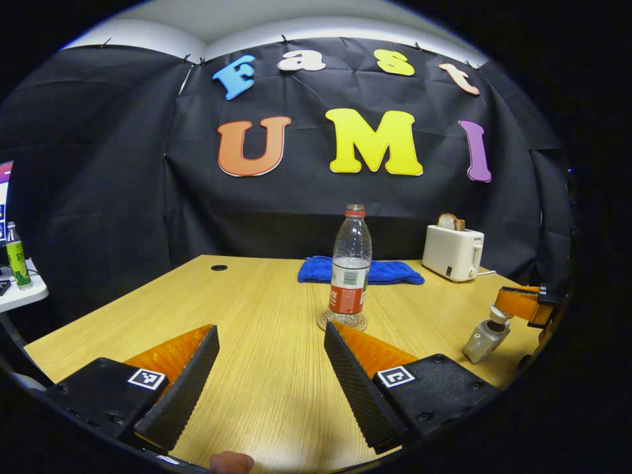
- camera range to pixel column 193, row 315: 302mm
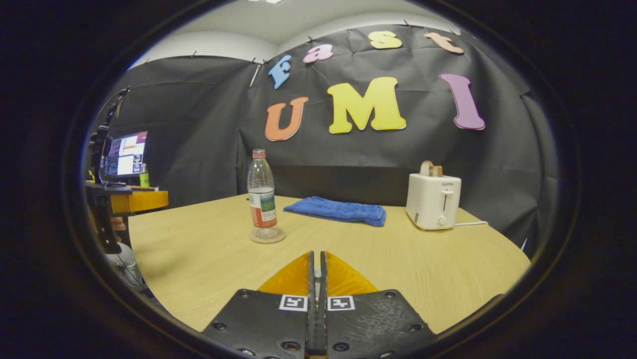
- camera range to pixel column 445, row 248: 235mm
